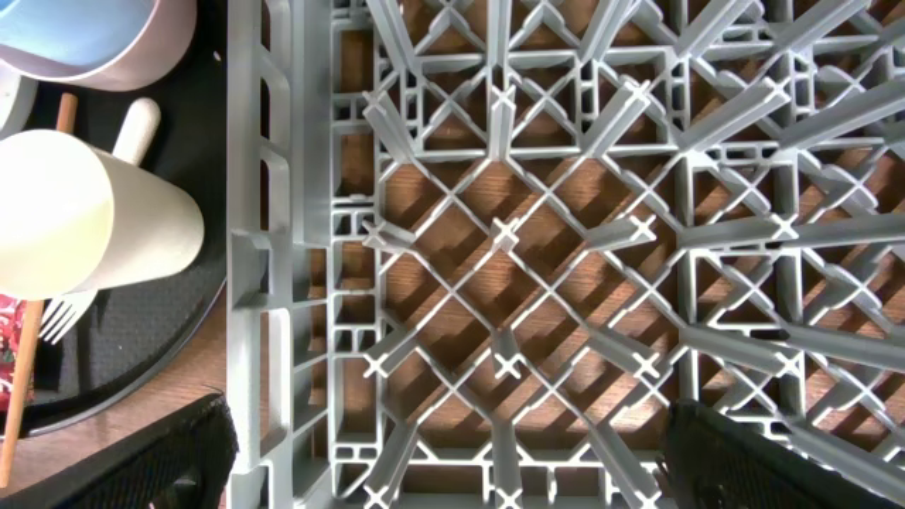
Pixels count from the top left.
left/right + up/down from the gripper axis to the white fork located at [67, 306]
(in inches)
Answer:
left: 9.7, then down: 3.2
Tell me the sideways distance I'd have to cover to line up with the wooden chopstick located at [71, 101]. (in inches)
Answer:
left: 9.8
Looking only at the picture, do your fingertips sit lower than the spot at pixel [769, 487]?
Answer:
no
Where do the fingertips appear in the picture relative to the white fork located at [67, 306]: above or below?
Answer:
below
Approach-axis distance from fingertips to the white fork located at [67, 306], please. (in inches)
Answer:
7.0
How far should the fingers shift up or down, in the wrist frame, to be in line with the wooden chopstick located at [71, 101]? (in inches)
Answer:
up: 1.5
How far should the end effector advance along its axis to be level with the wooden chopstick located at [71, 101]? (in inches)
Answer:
9.3
